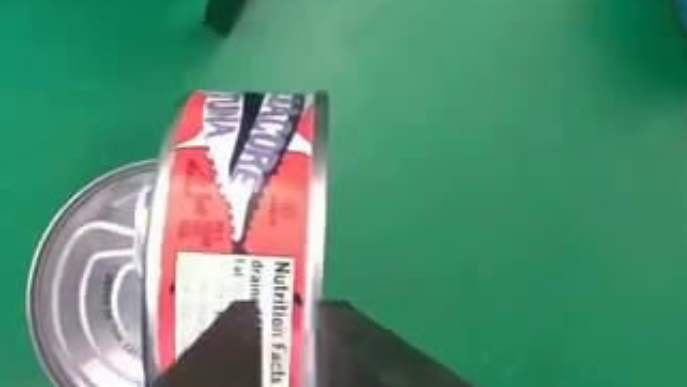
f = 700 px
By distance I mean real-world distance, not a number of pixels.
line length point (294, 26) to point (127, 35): 5.8 centimetres
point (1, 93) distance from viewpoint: 21.8 centimetres
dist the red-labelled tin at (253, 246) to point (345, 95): 13.2 centimetres
